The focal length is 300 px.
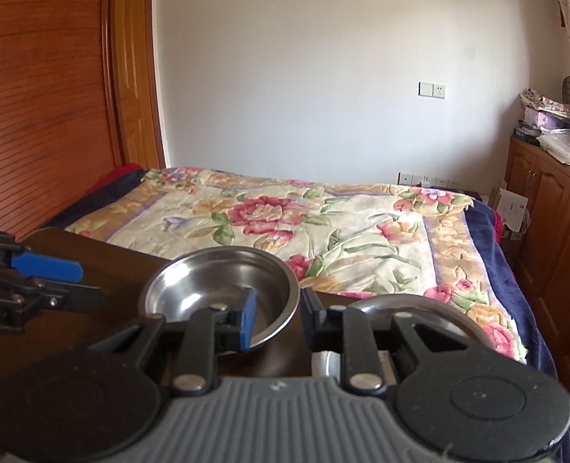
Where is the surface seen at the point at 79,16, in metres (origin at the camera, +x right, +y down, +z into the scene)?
(-0.815, -0.852, 0.742)

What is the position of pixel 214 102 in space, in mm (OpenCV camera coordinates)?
(-506, -925, 1978)

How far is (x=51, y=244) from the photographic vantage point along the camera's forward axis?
14.94 inches

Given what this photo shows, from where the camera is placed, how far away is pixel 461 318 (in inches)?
7.72

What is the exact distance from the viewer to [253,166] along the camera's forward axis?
6.995 ft

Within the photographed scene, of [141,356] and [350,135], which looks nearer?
[141,356]

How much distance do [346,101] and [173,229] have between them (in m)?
1.357

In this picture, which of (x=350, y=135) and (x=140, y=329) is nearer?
(x=140, y=329)

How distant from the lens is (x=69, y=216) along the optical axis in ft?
2.817

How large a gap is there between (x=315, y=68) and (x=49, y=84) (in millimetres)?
1497

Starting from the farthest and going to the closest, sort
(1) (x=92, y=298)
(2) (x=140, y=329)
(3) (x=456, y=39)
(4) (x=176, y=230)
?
(3) (x=456, y=39)
(4) (x=176, y=230)
(1) (x=92, y=298)
(2) (x=140, y=329)

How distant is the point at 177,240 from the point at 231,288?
68.8 centimetres

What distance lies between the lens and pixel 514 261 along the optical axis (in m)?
1.365

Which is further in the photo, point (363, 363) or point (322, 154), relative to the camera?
point (322, 154)

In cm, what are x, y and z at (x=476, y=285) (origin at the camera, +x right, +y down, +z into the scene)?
(50.0, 14.4, 66.2)

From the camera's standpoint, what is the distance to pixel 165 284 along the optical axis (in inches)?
9.79

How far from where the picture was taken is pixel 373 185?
1216 mm

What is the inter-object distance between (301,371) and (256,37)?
2.024m

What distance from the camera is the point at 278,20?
158.4 centimetres

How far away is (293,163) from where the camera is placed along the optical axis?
2036 millimetres

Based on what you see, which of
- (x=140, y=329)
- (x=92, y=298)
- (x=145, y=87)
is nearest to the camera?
(x=140, y=329)

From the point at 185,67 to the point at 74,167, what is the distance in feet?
4.422

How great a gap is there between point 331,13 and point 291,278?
187.8 cm
